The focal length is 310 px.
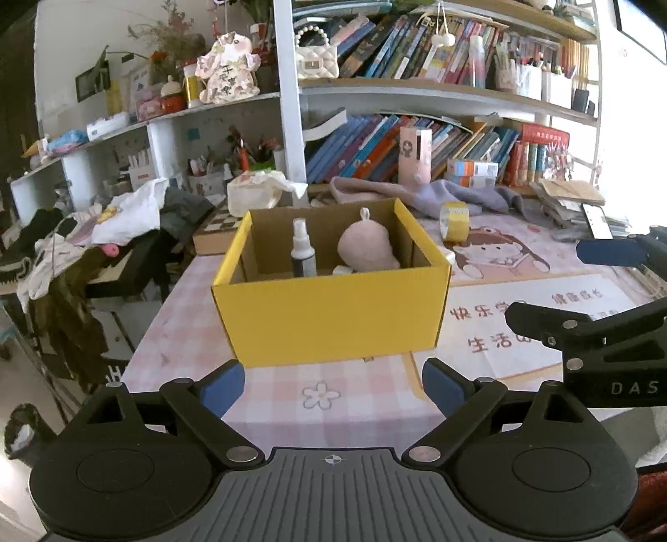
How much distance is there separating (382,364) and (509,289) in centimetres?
26.7

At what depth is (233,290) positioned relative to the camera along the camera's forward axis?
0.948 ft

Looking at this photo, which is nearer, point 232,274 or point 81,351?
point 232,274

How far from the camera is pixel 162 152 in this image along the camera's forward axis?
30.14 inches

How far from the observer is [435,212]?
67.5 cm

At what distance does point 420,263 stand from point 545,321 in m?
0.261

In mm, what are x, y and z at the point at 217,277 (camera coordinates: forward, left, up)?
(296, 118, 12)

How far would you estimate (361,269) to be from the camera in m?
0.445

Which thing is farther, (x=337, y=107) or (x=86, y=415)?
(x=337, y=107)

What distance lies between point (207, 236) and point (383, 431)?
485 mm

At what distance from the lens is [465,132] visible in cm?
74.7

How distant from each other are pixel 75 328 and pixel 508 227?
1.041 m

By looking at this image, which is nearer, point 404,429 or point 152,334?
point 404,429

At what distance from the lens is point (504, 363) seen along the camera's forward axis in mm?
332

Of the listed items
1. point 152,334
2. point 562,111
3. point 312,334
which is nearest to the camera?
point 312,334

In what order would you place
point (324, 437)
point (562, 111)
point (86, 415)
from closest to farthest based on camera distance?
point (86, 415), point (324, 437), point (562, 111)

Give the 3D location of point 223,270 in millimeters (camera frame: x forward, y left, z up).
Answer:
(313, 117, 19)

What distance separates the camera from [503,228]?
0.655 meters

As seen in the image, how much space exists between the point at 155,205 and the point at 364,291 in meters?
0.595

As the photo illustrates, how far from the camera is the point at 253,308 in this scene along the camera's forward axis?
0.303m

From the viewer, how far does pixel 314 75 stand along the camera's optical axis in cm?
60.6

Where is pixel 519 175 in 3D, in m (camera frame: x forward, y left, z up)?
(0.827, -0.594, 0.363)

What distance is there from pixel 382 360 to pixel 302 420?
11.9 cm
